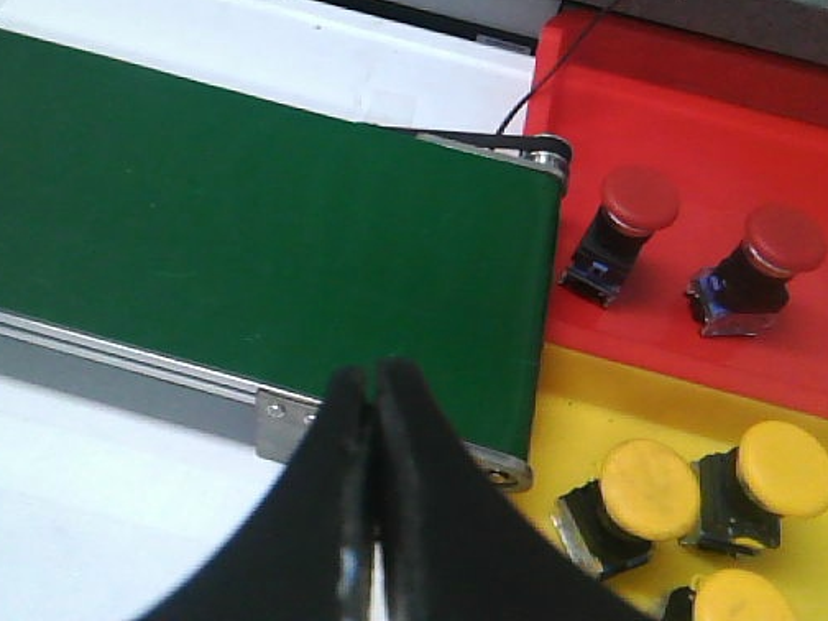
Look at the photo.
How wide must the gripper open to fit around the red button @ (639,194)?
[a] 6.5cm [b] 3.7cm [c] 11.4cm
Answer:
b
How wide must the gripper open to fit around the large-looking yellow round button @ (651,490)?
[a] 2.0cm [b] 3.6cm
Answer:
b
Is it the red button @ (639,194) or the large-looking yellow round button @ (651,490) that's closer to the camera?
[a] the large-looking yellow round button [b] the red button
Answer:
a
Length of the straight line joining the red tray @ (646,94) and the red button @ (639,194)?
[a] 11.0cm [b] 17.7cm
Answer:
b
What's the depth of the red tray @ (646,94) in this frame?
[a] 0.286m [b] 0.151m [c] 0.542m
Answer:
c
